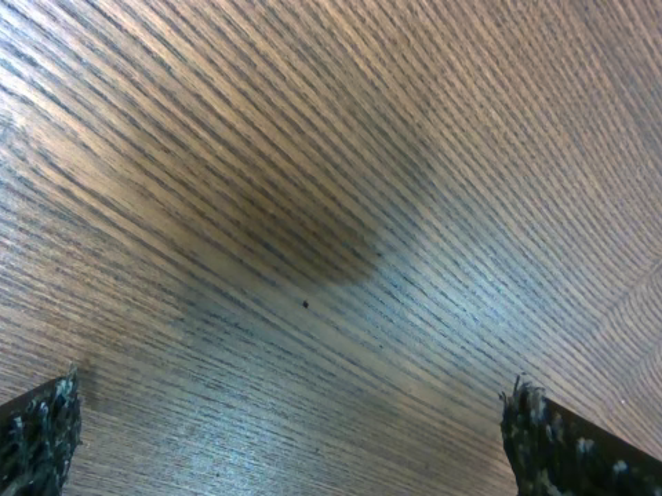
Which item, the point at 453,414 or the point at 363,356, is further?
the point at 453,414

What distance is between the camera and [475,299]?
13.0 cm

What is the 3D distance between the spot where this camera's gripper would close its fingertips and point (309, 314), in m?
0.03

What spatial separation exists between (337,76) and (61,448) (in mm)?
94

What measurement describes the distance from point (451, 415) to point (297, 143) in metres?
0.10

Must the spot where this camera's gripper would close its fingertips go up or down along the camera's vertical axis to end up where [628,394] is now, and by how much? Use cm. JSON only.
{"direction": "down", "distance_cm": 2.3}

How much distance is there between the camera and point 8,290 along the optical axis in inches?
3.32

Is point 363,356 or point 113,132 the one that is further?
point 363,356

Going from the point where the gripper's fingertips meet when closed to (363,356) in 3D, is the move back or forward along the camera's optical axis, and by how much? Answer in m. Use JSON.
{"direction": "forward", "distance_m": 0.029}

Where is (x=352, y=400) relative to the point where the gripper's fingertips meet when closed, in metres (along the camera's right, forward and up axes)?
(0.014, 0.035, -0.010)

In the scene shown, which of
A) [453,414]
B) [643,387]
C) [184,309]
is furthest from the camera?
[643,387]

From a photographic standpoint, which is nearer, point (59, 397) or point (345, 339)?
point (59, 397)

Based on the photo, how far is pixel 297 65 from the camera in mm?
88

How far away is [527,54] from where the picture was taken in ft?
0.34

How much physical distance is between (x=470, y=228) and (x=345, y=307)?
3.9 centimetres

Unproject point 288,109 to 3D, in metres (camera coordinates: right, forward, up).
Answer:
(-0.009, 0.090, 0.028)

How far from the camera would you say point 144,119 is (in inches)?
3.20

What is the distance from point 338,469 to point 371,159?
9.7 cm

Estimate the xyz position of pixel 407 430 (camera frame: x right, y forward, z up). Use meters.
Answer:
(0.024, 0.143, -0.058)

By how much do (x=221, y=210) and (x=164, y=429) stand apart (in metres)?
0.06

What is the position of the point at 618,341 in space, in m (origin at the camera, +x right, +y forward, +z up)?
(0.100, 0.163, -0.033)

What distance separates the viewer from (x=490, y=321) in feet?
0.45

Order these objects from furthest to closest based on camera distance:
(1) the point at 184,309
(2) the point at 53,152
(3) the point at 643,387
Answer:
(3) the point at 643,387, (1) the point at 184,309, (2) the point at 53,152

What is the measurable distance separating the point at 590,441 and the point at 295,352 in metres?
0.07

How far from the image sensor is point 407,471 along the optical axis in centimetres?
15.2

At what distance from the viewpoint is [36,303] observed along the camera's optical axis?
0.09 m

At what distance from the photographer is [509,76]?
10.5 cm
